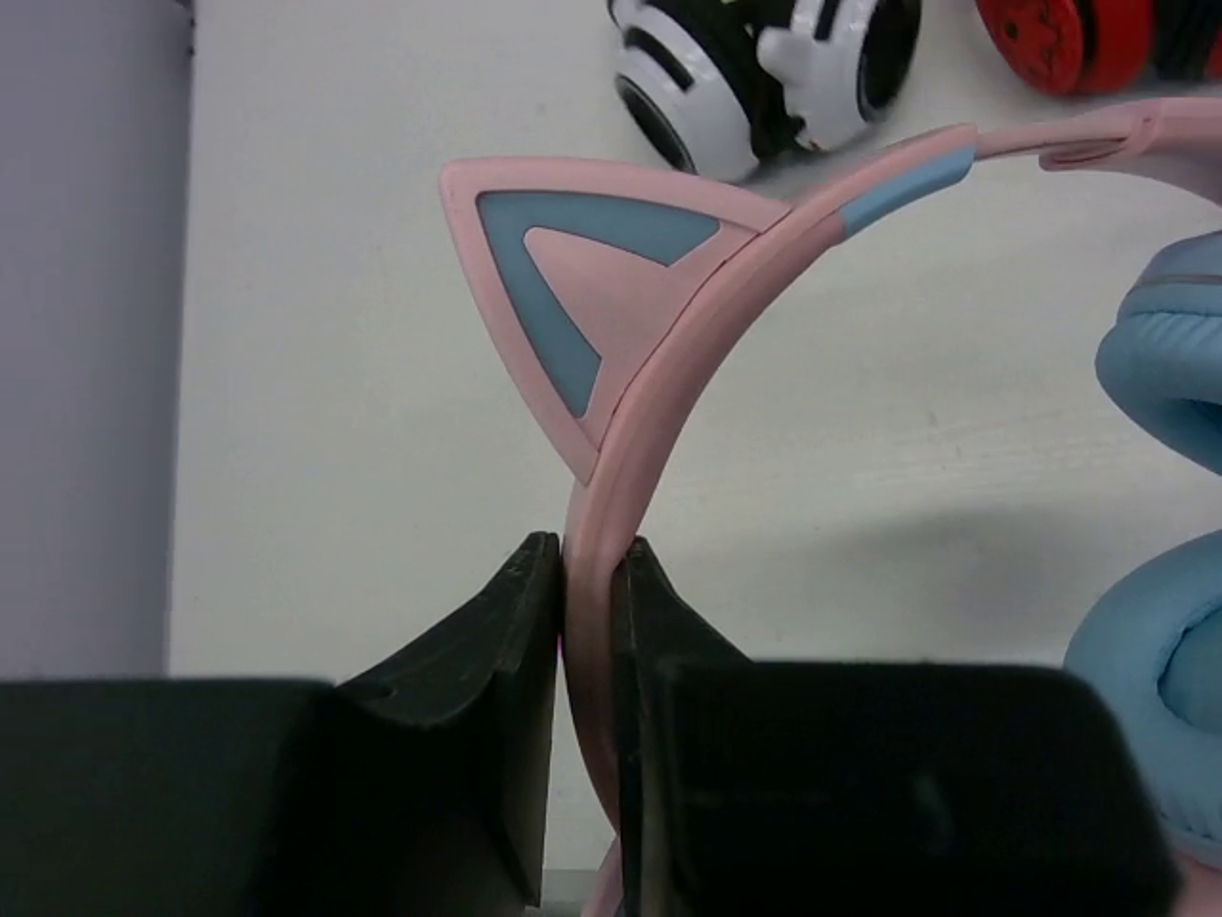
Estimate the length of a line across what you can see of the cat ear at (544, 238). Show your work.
Real size ≈ 4.5 cm
Endpoints: (447, 166), (669, 332)
Apparent size = sqrt((669 - 447)^2 + (332 - 166)^2) = 277 px
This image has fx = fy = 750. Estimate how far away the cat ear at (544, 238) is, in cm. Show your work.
Distance from the camera = focal length * real size / apparent size = 750 * 4.5 / 277 = 12.2 cm
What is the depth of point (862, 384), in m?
0.379
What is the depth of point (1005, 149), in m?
0.121
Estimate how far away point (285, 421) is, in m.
0.503
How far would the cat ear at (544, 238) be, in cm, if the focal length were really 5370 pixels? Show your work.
Distance from the camera = focal length * real size / apparent size = 5370 * 4.5 / 277 = 87.2 cm
